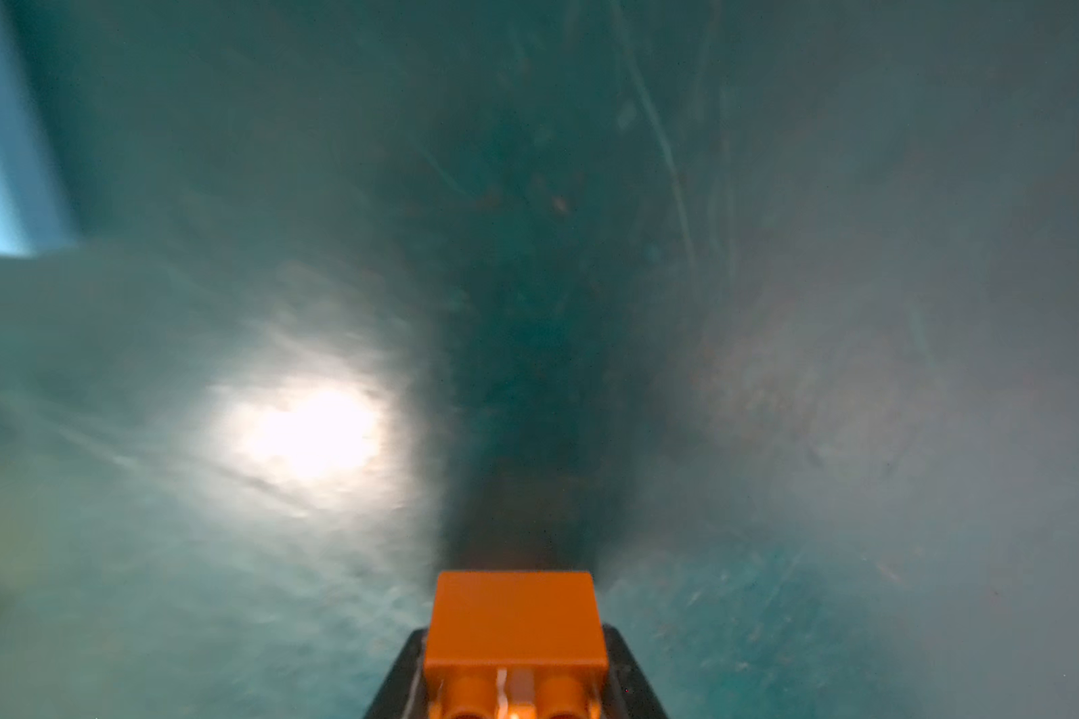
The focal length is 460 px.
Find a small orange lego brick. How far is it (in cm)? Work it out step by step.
Location: (516, 661)
Opposite edges: (426, 684), (601, 684)
Size in the image = 601 − 426 = 175 px
Real size ≈ 3.1 cm
Distance = focal length × real size / size in the image = 460 × 3.1 / 175 = 8.1 cm
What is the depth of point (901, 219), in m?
0.076
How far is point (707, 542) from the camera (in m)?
0.104
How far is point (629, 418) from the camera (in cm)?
9.1
